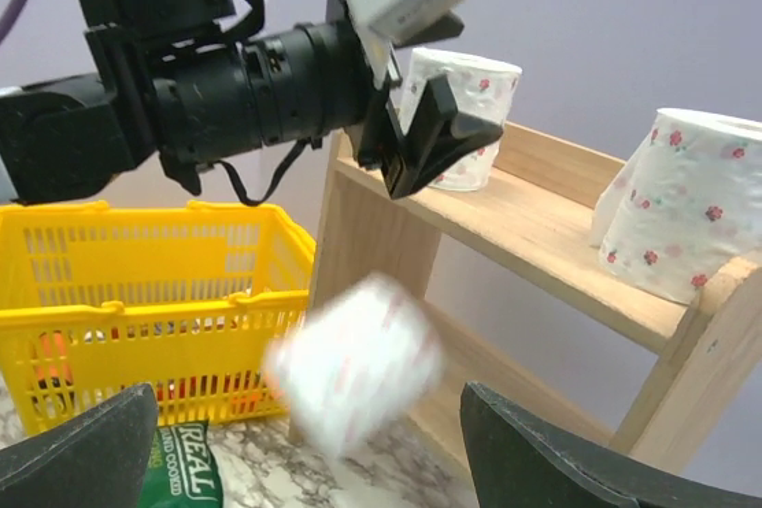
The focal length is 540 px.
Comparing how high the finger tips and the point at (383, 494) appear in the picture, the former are higher.
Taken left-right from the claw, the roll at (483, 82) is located 148 mm to the right.
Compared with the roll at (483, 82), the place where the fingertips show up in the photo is lower.
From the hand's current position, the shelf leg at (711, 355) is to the right.
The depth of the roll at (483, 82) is 478 mm.
